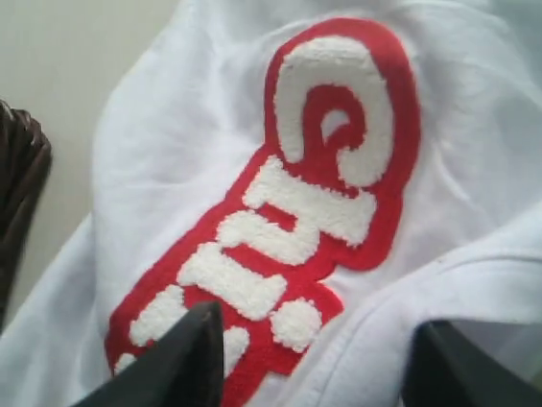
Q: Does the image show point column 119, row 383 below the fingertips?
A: yes
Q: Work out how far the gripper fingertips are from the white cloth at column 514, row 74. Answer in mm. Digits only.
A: 124
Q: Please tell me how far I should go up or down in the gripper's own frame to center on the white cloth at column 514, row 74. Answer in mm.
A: up by 57
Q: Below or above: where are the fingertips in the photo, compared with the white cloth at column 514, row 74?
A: below
